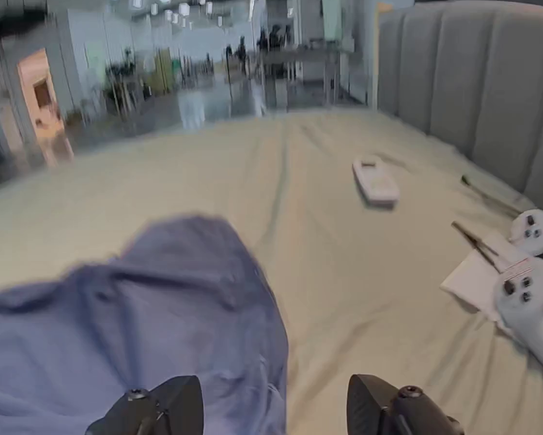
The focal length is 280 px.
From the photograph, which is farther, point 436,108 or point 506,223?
point 436,108

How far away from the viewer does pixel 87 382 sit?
0.185m

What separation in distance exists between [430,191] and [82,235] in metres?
0.580

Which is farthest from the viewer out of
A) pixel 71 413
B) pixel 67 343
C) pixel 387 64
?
pixel 387 64

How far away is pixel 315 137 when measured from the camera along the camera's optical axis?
2.100 feet

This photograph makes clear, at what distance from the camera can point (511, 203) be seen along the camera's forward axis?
1.153 ft

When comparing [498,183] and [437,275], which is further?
[498,183]

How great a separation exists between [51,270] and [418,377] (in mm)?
482

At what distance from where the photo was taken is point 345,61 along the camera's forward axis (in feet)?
11.382

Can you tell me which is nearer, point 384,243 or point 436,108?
point 384,243

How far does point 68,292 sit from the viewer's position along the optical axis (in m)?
0.257

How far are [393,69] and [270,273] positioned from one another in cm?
73.2

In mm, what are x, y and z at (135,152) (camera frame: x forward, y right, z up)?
(754, -403, 207)

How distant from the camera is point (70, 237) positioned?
39.5 centimetres

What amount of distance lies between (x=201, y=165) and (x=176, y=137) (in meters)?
0.312

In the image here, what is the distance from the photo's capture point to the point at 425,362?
180mm

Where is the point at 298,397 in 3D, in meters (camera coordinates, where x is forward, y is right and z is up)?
(0.173, 0.020, -0.132)

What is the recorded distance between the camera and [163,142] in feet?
2.597

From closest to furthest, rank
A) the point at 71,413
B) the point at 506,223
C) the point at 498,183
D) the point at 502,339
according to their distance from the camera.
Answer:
1. the point at 71,413
2. the point at 502,339
3. the point at 506,223
4. the point at 498,183

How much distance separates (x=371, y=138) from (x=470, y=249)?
15.77 inches

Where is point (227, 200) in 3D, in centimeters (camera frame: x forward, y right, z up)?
(42.5, -6.8, 2.8)

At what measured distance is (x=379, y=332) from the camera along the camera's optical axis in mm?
211

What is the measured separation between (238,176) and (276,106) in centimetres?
320.5
